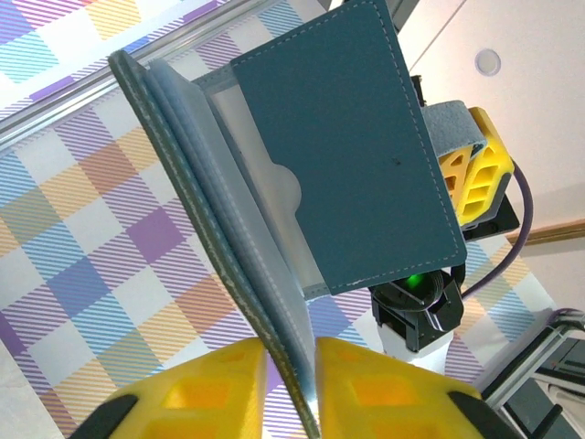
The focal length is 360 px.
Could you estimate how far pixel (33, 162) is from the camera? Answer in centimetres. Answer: 73.2 centimetres.
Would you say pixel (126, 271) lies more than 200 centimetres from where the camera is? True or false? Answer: False.
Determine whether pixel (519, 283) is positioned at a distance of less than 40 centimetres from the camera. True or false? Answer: False.
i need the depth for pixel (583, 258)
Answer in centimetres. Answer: 160.1 centimetres.
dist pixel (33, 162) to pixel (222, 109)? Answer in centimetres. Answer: 80.2 centimetres.
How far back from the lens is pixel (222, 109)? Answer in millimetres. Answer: 113 millimetres.
